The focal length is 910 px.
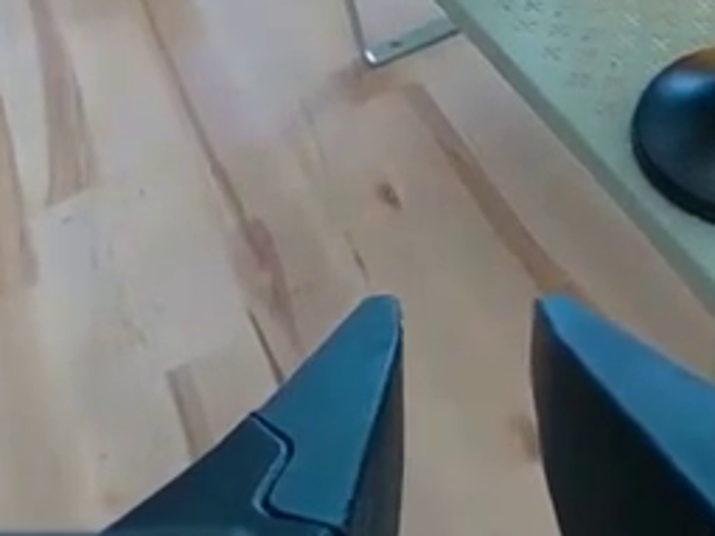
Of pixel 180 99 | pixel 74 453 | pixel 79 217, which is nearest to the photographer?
pixel 74 453

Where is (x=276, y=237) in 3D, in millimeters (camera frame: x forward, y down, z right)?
(448, -16, -39)

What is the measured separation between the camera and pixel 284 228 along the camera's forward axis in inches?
17.72

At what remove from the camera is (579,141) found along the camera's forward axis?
0.274 metres

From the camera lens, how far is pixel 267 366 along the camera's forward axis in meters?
0.406

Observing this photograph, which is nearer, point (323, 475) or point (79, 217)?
point (323, 475)

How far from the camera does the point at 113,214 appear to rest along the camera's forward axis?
477 millimetres

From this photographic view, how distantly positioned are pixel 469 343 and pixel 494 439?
0.045m

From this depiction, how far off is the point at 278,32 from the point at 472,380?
264mm

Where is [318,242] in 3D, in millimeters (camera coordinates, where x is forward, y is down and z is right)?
(442, -13, -18)

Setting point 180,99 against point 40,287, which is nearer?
point 40,287

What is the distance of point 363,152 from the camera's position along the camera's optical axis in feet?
1.549

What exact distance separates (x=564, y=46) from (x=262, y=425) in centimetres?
24.9

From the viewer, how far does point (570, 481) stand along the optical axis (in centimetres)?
9.3

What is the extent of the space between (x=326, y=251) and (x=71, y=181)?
15.6 centimetres

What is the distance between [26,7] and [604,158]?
46.9 centimetres

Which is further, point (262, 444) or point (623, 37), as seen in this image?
point (623, 37)

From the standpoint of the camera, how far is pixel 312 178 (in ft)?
1.533

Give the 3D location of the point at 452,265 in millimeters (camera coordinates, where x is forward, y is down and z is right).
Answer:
(420, -2, 44)

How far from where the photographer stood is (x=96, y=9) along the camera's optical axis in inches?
23.15

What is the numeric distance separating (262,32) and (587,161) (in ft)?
1.045

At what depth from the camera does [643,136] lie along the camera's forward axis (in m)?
0.259

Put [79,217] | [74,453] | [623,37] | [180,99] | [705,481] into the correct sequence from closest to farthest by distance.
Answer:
[705,481], [623,37], [74,453], [79,217], [180,99]
